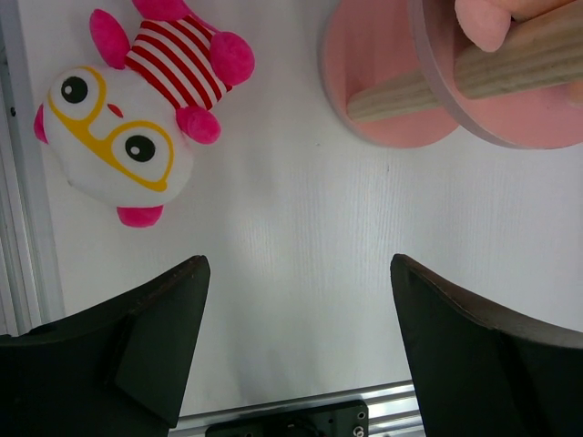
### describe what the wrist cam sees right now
A plush toy with a white face and pink limbs lies on a white surface at the upper left. At the upper right is a pink tiered stand with round discs and wooden posts, with part of a pinkish-orange object on it. Two black gripper fingers come in from the bottom corners, with nothing between them.

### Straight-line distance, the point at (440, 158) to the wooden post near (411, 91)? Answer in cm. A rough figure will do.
Approx. 19cm

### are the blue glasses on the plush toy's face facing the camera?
The glasses shape on its face does face the camera, but it's yellow, not blue.

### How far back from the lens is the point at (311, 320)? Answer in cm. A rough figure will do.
Approx. 41cm

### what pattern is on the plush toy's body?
Red and white stripes

